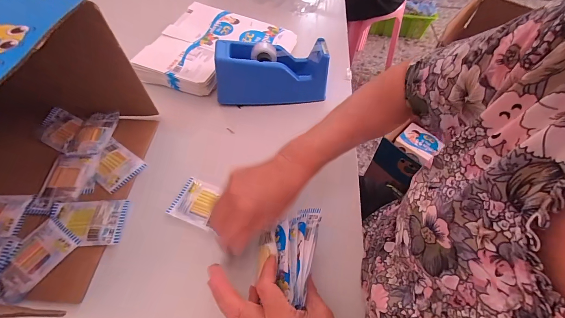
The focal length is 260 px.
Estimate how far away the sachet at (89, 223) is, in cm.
36.8
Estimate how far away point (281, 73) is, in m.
0.446
